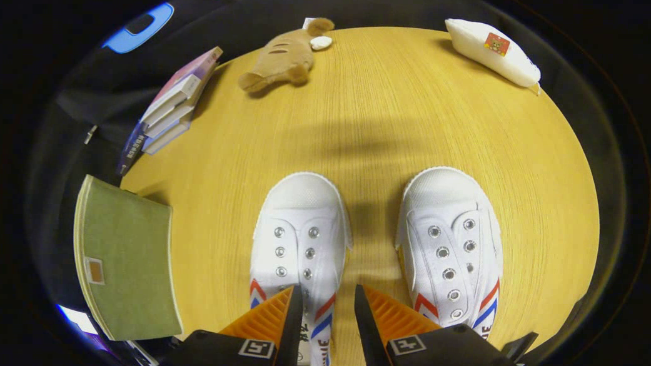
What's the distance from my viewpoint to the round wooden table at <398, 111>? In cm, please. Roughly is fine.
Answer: 23 centimetres.
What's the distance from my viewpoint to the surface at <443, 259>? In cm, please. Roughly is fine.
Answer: 12 centimetres.
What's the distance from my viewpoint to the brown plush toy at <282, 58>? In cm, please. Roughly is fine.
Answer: 27 centimetres.
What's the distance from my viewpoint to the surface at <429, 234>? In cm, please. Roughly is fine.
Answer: 13 centimetres.
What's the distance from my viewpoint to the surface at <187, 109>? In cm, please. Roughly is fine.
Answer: 32 centimetres.
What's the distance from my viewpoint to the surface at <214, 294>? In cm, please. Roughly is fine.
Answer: 20 centimetres.
